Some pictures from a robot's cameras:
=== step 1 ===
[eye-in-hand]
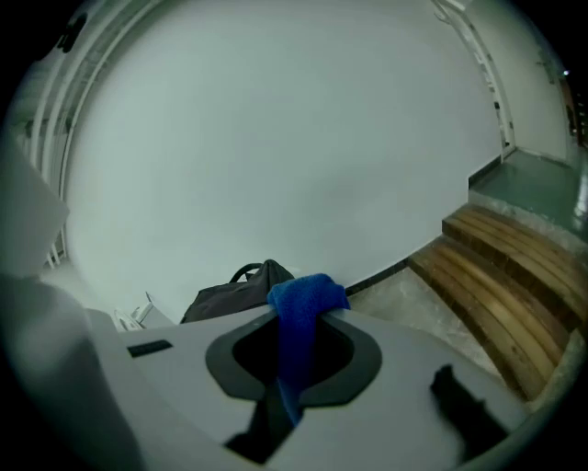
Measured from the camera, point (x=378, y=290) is 30 inches away.
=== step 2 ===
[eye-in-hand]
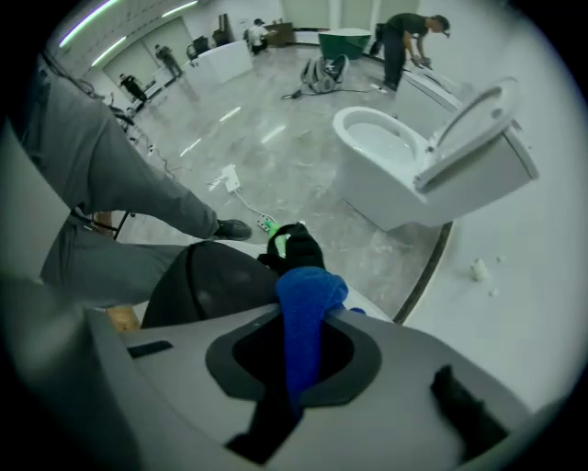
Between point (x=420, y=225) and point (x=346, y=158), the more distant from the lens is point (x=420, y=225).
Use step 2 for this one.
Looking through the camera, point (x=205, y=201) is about 31 inches away.
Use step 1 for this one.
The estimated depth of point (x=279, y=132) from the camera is 19 inches.
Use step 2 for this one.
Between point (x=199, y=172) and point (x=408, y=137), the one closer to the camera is point (x=408, y=137).
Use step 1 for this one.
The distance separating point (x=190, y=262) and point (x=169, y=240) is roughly 7 inches.
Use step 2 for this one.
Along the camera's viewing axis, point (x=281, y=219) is 29 inches out.
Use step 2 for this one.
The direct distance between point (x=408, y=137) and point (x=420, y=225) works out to 22 inches.
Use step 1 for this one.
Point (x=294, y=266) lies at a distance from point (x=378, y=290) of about 22 inches.
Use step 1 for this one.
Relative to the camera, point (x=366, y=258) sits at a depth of 29 inches.
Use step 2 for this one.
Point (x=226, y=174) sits 32 inches from the camera.
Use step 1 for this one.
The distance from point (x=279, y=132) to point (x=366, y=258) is 30 inches.
